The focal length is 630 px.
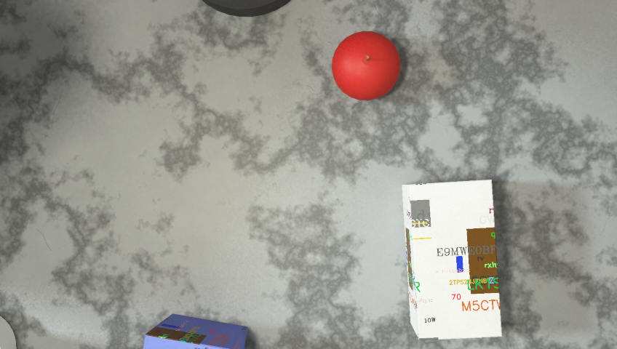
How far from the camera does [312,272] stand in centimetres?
59.3

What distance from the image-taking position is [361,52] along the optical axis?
0.538 metres

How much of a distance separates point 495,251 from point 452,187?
0.063 metres

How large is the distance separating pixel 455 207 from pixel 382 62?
13.8 centimetres

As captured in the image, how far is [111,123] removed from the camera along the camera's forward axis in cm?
60.6

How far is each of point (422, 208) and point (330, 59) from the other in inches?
6.80

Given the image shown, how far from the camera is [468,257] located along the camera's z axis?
20.39 inches

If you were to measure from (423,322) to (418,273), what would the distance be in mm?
41

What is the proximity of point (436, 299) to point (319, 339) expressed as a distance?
0.432ft

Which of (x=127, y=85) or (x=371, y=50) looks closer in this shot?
(x=371, y=50)

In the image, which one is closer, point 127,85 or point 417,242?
point 417,242

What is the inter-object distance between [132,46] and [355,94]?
0.735 feet

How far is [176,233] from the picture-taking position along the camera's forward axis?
1.972 ft

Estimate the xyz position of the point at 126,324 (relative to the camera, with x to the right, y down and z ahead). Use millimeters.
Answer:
(-175, 144, 602)

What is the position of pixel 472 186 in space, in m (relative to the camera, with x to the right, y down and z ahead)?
(0.136, 0.010, 0.519)

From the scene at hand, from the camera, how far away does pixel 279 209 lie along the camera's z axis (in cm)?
59.6

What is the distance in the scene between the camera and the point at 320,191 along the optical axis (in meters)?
0.594

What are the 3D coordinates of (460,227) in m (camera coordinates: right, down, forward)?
(0.126, 0.044, 0.519)

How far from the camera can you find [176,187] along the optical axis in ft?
1.974

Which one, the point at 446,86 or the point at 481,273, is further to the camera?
the point at 446,86

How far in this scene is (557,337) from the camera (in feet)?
1.902
